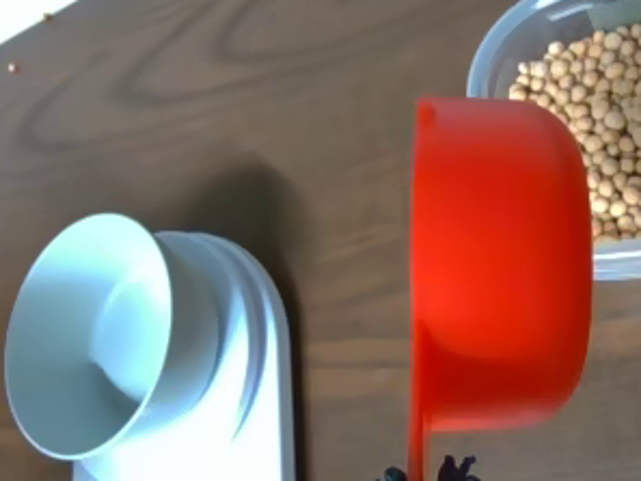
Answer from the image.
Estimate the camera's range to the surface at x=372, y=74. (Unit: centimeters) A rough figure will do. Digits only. 40
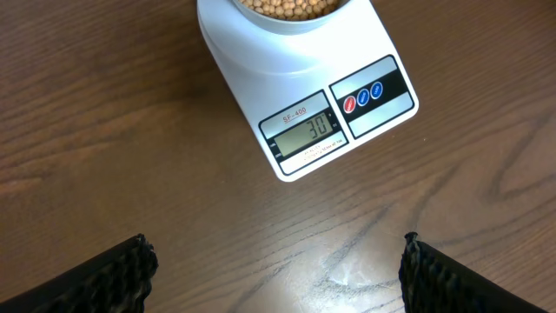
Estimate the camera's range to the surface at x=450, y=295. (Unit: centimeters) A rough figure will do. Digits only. 8
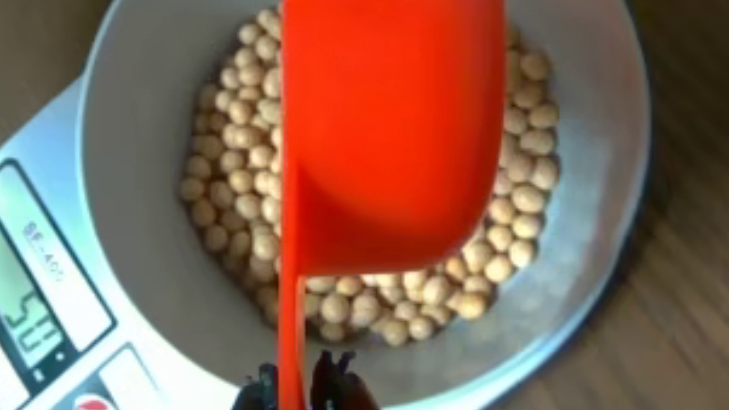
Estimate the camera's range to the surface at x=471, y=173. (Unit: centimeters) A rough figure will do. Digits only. 9
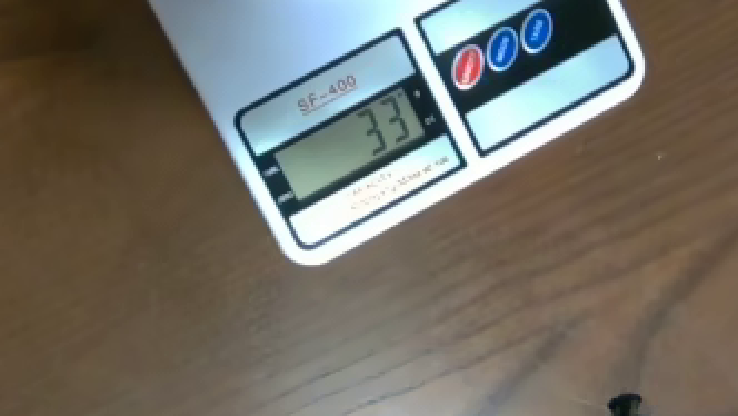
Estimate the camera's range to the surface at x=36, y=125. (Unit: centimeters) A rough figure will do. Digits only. 26
